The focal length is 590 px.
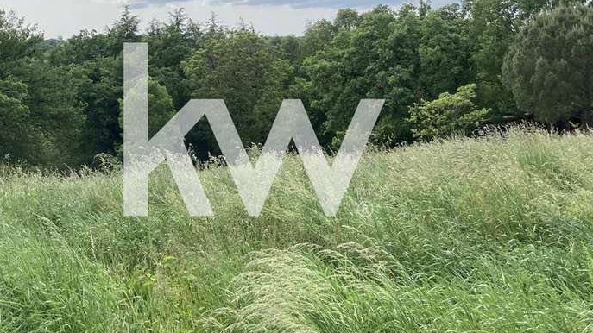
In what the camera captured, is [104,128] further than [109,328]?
Yes

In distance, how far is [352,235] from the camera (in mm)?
4802

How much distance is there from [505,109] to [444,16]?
25.0 ft

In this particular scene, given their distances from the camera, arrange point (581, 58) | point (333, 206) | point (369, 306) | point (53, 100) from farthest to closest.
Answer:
1. point (53, 100)
2. point (581, 58)
3. point (333, 206)
4. point (369, 306)

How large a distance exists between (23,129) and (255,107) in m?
13.8

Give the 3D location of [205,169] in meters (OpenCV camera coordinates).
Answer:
(-1.30, 0.04, 8.35)

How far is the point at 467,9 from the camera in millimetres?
44185

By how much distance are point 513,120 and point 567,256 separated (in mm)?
36929

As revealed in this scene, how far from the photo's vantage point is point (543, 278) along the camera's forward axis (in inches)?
137

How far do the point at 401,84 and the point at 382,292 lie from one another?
3551cm

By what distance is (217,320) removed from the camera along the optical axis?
12.1 feet

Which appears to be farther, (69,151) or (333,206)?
(69,151)

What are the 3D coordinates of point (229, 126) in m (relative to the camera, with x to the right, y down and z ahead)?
(-3.50, -2.09, 30.37)

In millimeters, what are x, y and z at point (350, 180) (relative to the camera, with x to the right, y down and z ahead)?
(566, 146, 6450)

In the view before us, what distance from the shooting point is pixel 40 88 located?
35.7m

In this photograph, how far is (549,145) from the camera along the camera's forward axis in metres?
7.77

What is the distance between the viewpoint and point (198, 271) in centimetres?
441

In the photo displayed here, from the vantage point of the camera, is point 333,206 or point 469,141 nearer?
point 333,206

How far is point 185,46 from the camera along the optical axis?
156 ft

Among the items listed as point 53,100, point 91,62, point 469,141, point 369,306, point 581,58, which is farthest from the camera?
point 91,62

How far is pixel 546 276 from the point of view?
3.69 m

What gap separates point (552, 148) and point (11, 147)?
32.2 meters

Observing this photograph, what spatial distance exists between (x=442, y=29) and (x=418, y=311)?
1487 inches
